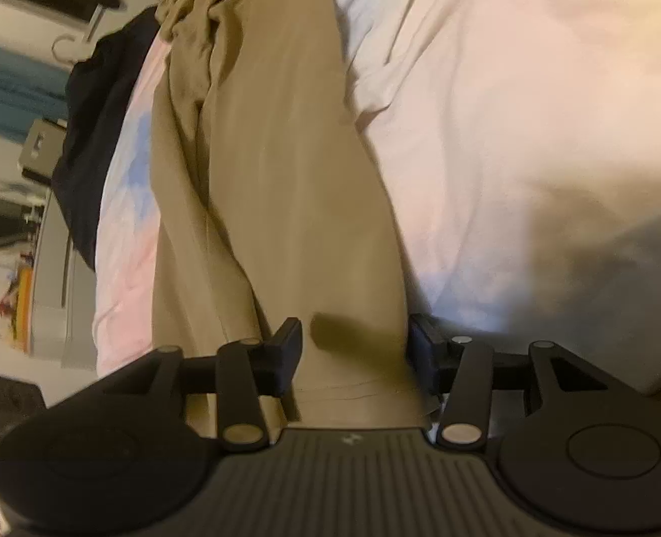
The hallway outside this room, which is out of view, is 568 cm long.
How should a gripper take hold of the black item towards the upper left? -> Gently pinch a loose fold.
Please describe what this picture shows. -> A black two-fingered gripper is positioned over a tan piece of fabric lying on pastel-coloured bedding or cloth, with a black cloth and some furniture in the background.
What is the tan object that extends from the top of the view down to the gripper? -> It is a piece of creased fabric, possibly a garment.
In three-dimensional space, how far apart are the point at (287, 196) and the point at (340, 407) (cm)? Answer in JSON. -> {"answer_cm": 11.0}
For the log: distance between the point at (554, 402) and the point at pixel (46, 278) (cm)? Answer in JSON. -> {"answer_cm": 152.8}
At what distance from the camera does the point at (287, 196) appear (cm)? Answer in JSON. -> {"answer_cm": 19.4}
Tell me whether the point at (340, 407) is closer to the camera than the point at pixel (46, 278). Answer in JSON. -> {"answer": true}
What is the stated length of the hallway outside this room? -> The hallway is stated to be 568 cm long.
